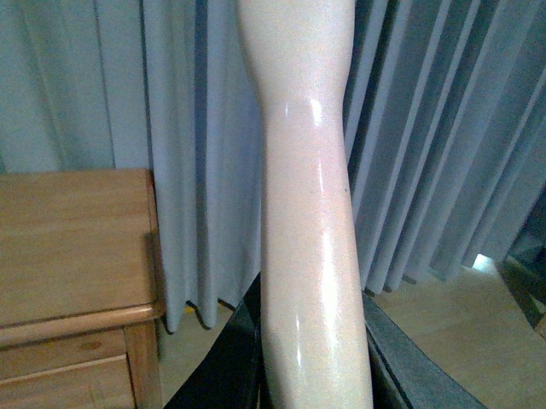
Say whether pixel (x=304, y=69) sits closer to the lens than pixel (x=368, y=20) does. Yes
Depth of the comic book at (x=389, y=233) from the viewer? Not in the image
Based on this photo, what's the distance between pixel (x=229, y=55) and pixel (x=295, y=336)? Roughly 26.6 inches
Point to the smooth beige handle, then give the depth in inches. (x=307, y=214), 3.1 inches
